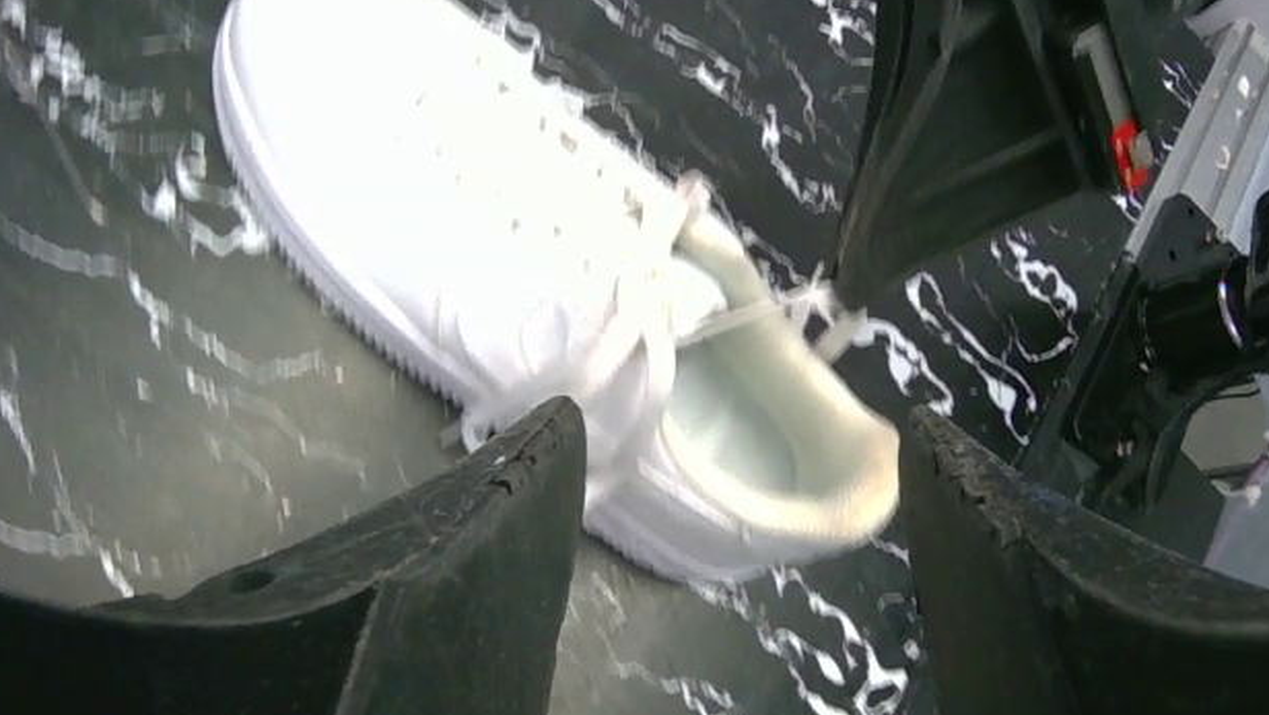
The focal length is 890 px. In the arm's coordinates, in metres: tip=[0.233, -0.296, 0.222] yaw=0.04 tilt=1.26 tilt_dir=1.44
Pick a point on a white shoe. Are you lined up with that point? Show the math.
White shoe: pixel (540, 275)
Spot straight below the gripper: (483, 526)
Error right in the image ~ -0.007 m, after correcting for the viewing angle (in raw pixels, the point is right of the landing spot)
Error up in the image ~ 0.067 m
Image right, in the arm's axes = (cos(yaw), sin(yaw)) = (cos(0.04), sin(0.04)) = (0.999, 0.040)
Image up, in the arm's axes = (-sin(yaw), cos(yaw)) = (-0.040, 0.999)
Move = error right * image right + error up * image up = -0.007 * (0.999, 0.040) + 0.067 * (-0.040, 0.999) = (-0.010, 0.067) m
New position = tip + move = (0.233, -0.296) + (-0.010, 0.067) = (0.223, -0.229) m
Length of the move = sqrt((-0.010)**2 + 0.067**2) = 0.068 m
Lined up (within 0.02 m)? 0.068 >= 0.02, so no
